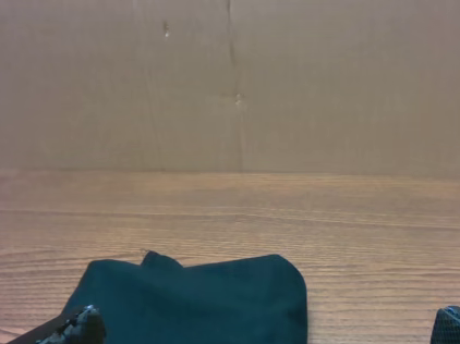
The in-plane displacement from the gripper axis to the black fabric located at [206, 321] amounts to 45 millimeters to the left and 121 millimeters down.
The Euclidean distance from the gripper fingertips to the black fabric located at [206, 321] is 178 millimeters.
